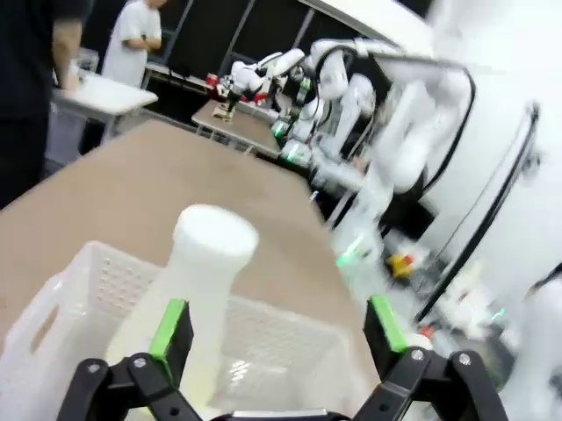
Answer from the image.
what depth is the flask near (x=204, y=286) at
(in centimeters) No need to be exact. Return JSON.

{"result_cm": 19}

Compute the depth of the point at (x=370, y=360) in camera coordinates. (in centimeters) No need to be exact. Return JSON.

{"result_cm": 43}

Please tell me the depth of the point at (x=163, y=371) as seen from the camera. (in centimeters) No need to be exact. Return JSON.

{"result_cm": 10}

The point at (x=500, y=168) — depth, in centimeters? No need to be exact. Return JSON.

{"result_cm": 253}

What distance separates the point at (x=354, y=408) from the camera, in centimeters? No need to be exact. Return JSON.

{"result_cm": 25}

